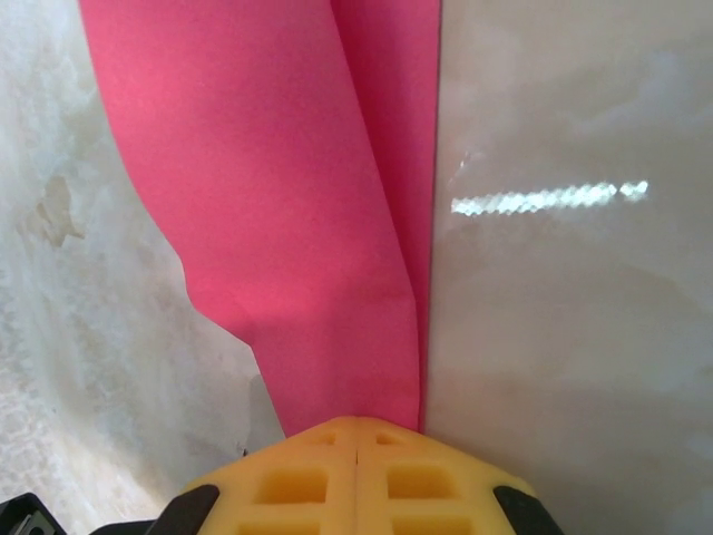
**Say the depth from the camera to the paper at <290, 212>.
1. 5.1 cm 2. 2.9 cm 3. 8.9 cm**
3

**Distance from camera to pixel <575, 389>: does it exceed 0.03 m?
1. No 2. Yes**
2

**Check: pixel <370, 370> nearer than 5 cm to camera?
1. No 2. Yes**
1

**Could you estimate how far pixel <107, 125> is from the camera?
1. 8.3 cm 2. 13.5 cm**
2

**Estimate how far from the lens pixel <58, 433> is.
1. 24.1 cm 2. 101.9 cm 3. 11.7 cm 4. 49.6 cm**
1

